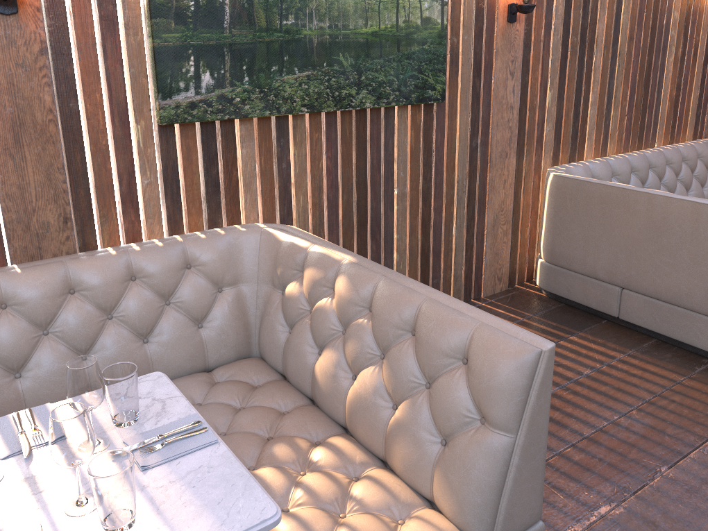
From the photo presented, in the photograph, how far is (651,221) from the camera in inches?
136

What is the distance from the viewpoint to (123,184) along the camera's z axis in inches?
104

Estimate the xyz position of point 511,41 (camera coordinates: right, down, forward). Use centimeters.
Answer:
(98, -139, 373)

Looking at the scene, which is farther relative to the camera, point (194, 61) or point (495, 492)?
point (194, 61)

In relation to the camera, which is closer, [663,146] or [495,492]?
[495,492]

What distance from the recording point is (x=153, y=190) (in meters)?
2.72

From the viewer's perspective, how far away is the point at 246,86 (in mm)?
2760

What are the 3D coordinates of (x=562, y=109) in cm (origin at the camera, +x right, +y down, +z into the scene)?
(145, -108, 419)

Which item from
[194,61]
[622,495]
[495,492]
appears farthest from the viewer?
[194,61]

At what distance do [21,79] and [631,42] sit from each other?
13.4ft

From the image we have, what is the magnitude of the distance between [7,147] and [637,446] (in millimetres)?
2852

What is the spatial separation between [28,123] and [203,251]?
33.5 inches

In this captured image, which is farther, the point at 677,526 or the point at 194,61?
the point at 194,61

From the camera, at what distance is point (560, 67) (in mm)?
4065

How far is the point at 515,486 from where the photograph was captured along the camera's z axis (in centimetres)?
179

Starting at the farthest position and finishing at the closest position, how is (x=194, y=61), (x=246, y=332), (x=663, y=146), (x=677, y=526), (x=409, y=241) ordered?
(x=663, y=146) > (x=409, y=241) > (x=246, y=332) > (x=194, y=61) > (x=677, y=526)

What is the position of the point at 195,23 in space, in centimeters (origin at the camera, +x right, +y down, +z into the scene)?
(-67, -102, 255)

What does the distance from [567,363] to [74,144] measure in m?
2.67

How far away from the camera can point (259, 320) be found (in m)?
2.83

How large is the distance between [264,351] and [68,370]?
129cm

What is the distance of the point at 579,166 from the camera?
4.19 m

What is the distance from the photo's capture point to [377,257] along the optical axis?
3587mm

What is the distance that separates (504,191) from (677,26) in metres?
2.21
